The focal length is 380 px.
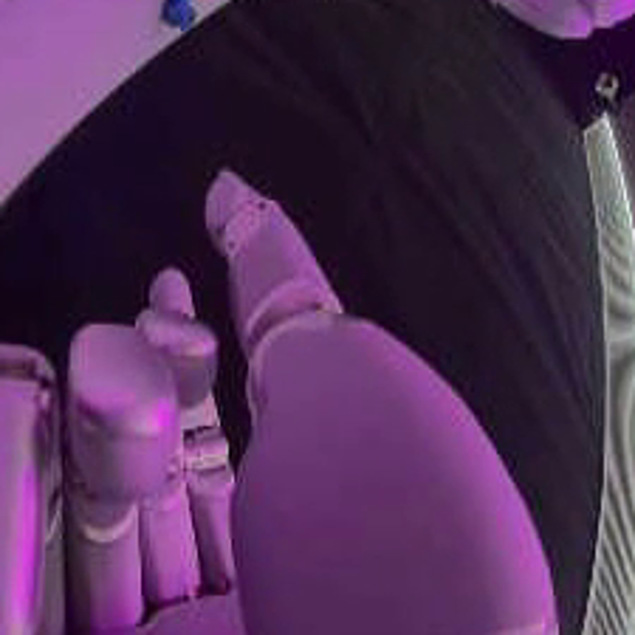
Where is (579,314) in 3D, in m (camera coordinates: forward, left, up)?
(1.302, -1.030, 0.032)

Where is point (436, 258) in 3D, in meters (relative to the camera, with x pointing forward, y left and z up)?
(0.906, -0.290, 0.118)

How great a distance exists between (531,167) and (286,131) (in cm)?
118.5

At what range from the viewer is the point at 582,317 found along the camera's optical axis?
51.84 inches

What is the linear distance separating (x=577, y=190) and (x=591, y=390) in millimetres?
975

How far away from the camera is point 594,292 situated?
1.468 m

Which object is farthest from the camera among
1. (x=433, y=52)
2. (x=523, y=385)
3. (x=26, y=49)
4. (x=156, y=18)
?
(x=433, y=52)

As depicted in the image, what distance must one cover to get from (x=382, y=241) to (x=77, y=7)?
72.4 cm

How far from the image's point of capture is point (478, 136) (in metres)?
1.229

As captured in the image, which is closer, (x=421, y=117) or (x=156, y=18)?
(x=156, y=18)

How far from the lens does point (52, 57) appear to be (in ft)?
0.502

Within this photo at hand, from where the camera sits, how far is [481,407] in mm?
851

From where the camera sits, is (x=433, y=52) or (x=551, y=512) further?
(x=433, y=52)

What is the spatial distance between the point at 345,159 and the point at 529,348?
2.243ft

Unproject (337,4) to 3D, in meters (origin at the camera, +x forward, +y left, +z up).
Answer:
(1.053, -0.085, 0.789)

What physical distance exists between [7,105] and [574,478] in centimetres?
139.0

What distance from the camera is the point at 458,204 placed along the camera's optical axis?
3.354 ft

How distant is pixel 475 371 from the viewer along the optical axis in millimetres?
876

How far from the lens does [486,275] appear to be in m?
1.002

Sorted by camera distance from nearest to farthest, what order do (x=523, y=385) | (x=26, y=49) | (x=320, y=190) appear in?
(x=26, y=49), (x=320, y=190), (x=523, y=385)

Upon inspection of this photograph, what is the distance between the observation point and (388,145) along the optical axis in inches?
36.70

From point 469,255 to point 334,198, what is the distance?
42.9 centimetres
